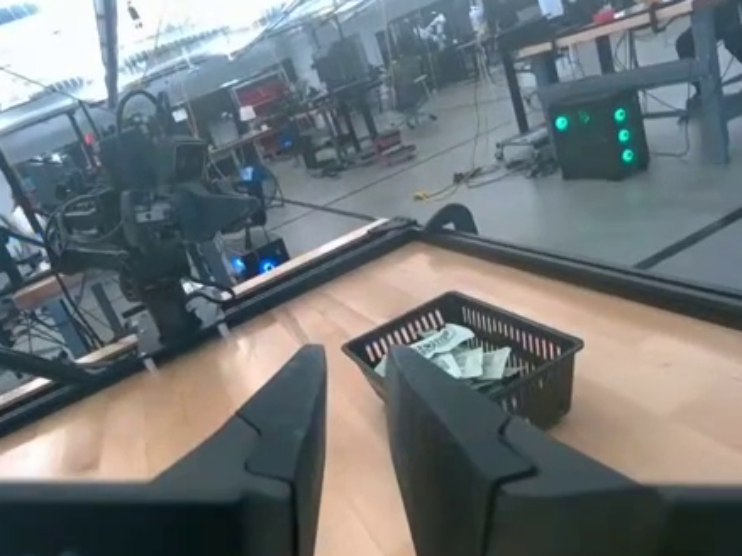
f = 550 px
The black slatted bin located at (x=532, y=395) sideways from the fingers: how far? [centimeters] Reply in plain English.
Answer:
12.9 cm right to line up with the black slatted bin.
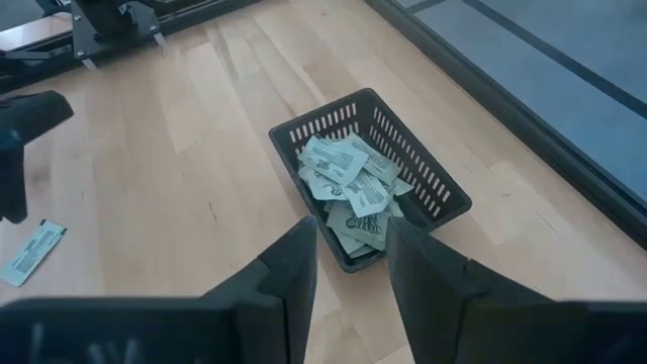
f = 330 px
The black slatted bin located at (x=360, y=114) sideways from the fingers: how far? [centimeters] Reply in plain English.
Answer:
2.8 cm right to line up with the black slatted bin.
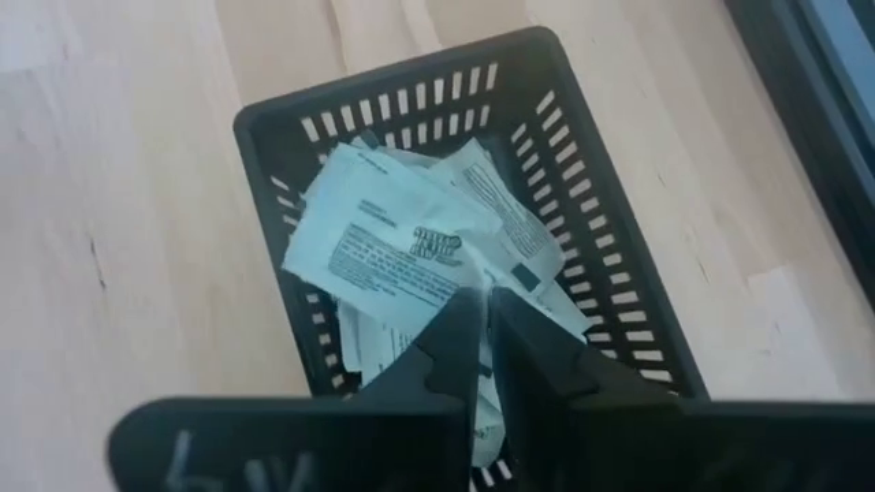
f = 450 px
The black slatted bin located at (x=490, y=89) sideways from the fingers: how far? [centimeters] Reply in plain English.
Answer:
1.0 cm right to line up with the black slatted bin.
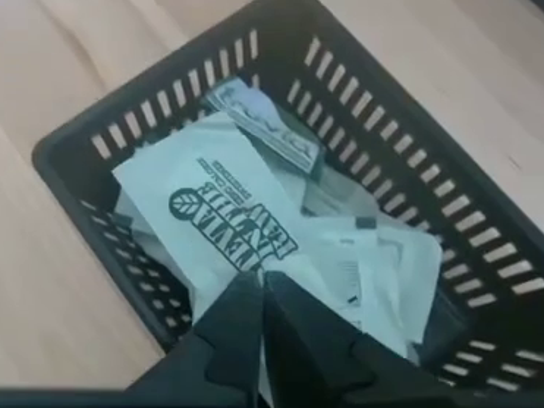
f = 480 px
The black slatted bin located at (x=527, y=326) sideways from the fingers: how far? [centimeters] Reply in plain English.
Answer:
9.5 cm right to line up with the black slatted bin.
